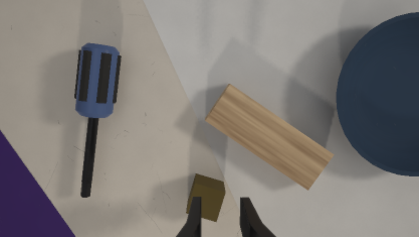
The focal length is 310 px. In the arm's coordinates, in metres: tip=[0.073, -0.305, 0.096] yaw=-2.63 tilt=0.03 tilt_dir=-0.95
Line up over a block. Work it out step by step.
Block: pixel (209, 194)
Where the gripper would land: (218, 192)
Error right in the picture: about -0.005 m
Error up in the picture: about -0.002 m
Picture right, in the arm's axes = (cos(yaw), sin(yaw)) = (cos(-2.63), sin(-2.63)) = (-0.872, -0.490)
Picture up, in the arm's axes = (-sin(yaw), cos(yaw)) = (0.490, -0.872)
Move = error right * picture right + error up * picture up = -0.005 * (-0.872, -0.490) + (-0.002) * (0.490, -0.872) = (0.003, 0.004) m
Target = tip + move = (0.073, -0.305) + (0.003, 0.004) = (0.076, -0.301) m
Length of the move = sqrt(0.003^2 + 0.004^2) = 0.005 m
Lined up to begin with (within 0.02 m)? 0.005 < 0.02, so yes
